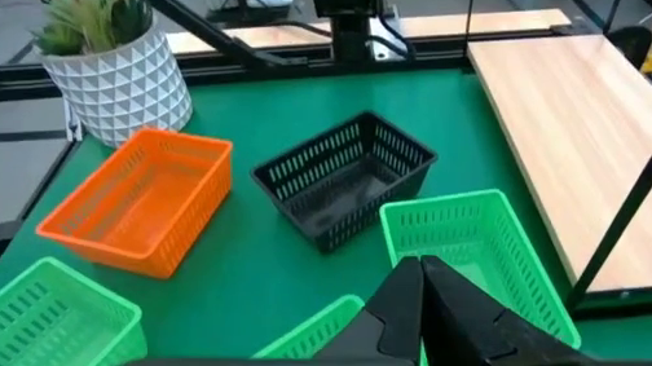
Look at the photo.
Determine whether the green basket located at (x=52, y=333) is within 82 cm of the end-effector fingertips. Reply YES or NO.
YES.
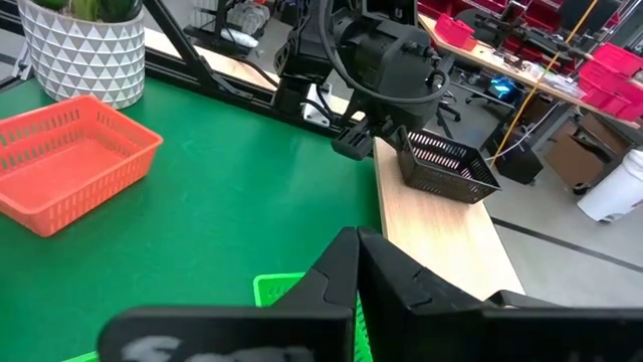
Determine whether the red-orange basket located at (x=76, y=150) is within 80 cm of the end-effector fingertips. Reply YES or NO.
YES.
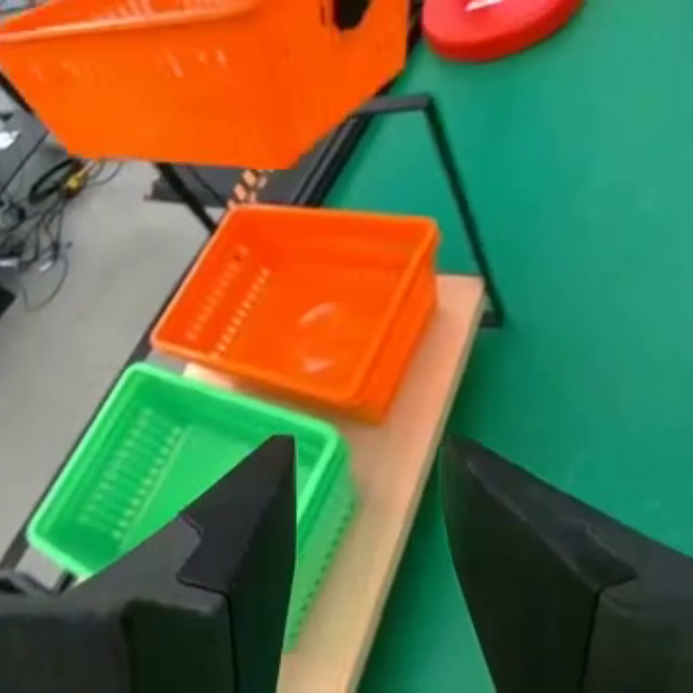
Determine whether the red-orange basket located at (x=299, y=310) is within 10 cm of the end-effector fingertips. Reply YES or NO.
NO.
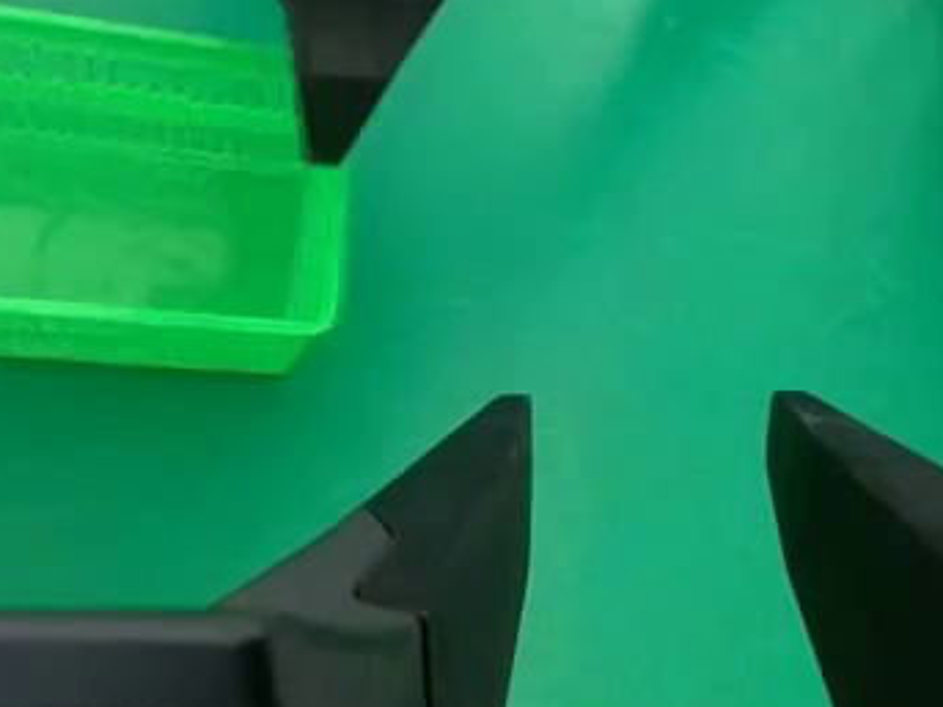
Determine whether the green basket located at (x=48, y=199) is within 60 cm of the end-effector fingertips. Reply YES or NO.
YES.
